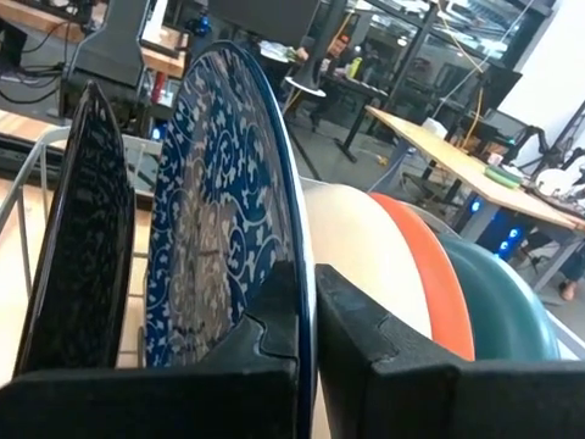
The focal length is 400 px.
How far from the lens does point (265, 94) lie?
12.4cm

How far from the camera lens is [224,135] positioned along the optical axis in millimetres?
155

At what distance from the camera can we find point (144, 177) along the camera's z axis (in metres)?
0.459

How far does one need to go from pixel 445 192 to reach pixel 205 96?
3.995m

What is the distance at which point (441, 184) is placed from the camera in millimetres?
3883

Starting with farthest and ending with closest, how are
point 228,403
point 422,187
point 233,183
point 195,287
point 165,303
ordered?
1. point 422,187
2. point 165,303
3. point 195,287
4. point 233,183
5. point 228,403

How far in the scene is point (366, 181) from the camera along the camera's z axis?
3451 millimetres

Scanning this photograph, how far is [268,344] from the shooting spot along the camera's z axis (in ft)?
0.212

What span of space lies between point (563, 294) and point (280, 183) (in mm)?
3760

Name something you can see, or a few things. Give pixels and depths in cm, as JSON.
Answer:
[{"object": "blue-and-white patterned plate", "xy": [221, 220], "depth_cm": 15.6}]

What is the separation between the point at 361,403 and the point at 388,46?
4.353 metres

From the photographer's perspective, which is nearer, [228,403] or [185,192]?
[228,403]

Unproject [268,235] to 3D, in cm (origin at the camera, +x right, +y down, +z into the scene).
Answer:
(-0.7, 0.5, 12.4)

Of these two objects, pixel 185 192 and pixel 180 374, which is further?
pixel 185 192

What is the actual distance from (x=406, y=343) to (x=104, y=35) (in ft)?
1.408

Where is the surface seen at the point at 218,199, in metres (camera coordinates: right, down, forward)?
(-0.030, -0.008, 0.159)

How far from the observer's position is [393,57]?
3.970m

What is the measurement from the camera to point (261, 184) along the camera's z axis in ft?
0.423
